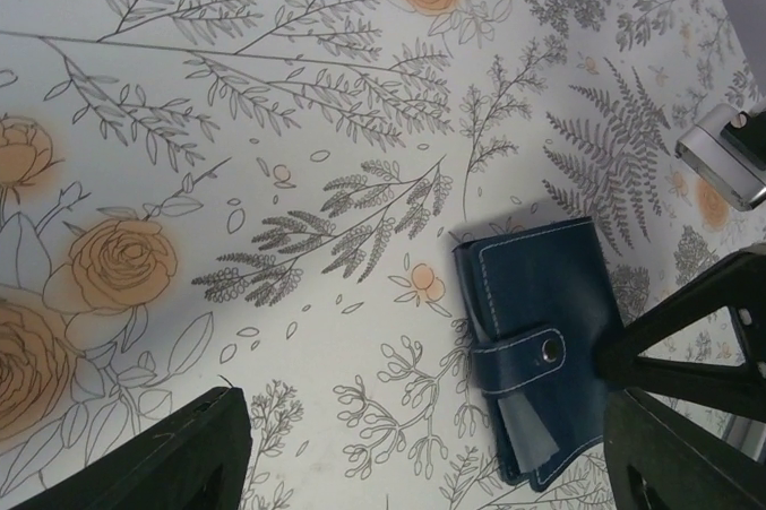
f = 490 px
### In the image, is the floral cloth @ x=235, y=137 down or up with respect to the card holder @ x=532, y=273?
Up

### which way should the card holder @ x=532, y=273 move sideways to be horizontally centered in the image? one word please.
Left

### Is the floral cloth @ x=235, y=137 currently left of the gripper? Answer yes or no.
Yes

